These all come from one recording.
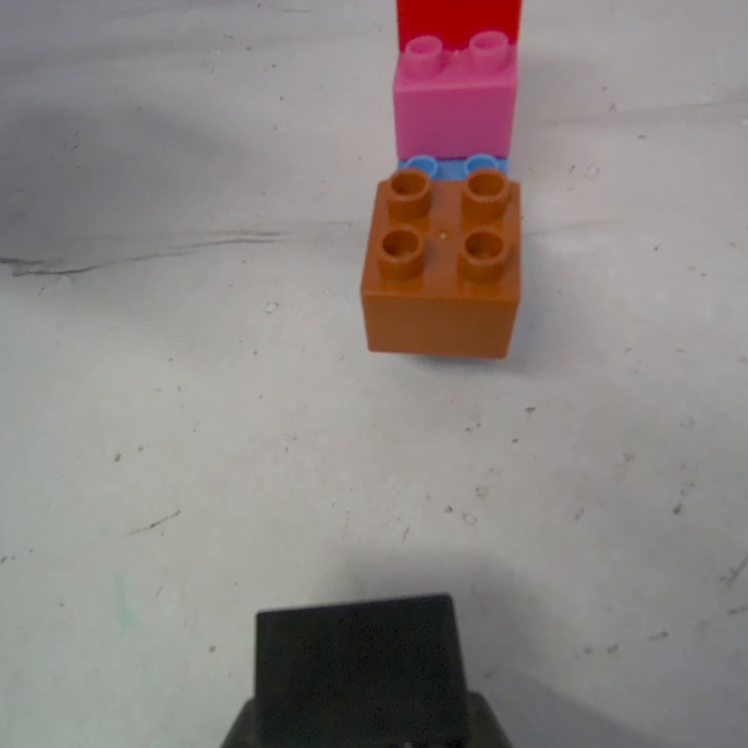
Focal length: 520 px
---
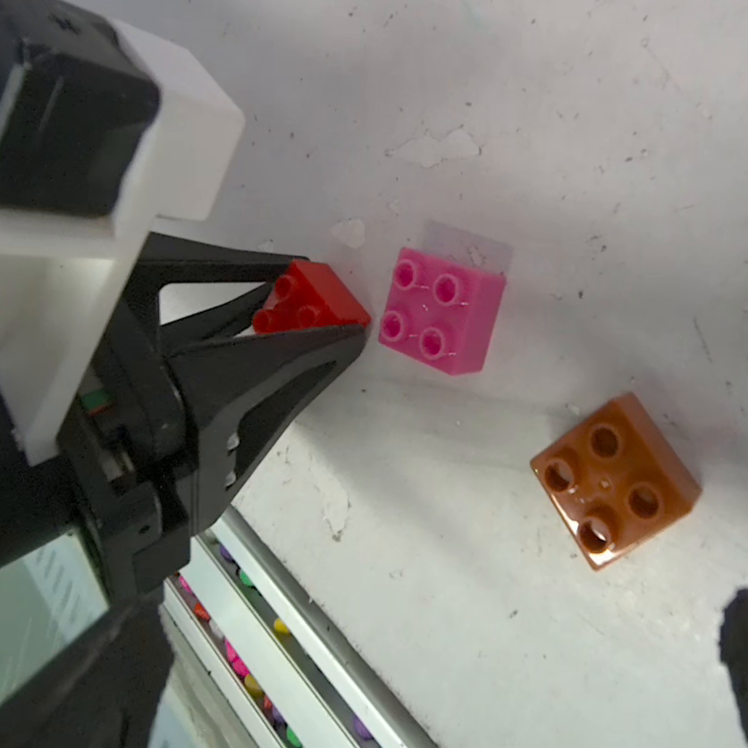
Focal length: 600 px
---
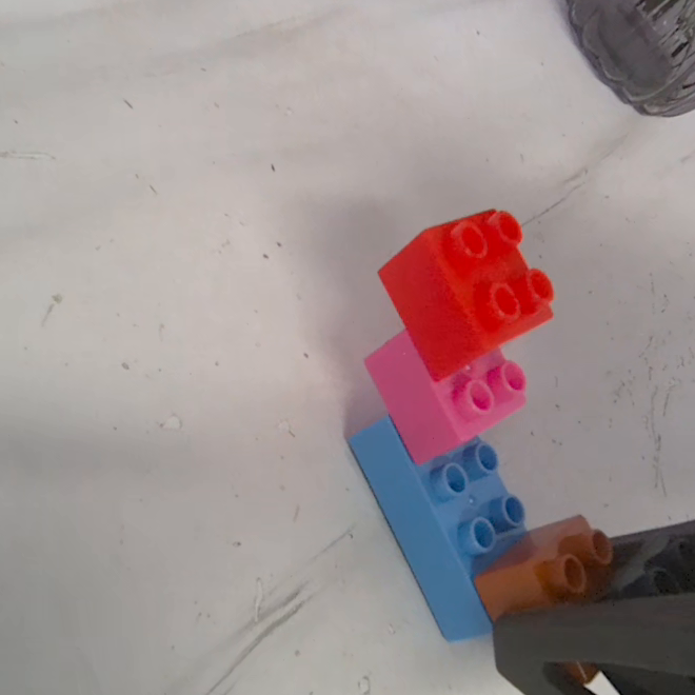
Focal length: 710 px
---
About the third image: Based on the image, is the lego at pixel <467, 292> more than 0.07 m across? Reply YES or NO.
NO

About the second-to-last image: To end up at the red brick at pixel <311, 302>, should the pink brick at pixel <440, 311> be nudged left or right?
left

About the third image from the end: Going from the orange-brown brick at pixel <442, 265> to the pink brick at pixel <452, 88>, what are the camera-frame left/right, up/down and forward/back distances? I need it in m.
0.007 m right, then 0.050 m up, then 0.027 m forward

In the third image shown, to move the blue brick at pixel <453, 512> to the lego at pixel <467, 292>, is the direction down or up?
up

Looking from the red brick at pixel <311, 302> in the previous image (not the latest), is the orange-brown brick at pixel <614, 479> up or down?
down

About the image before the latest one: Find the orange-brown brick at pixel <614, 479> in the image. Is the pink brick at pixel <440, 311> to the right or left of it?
left

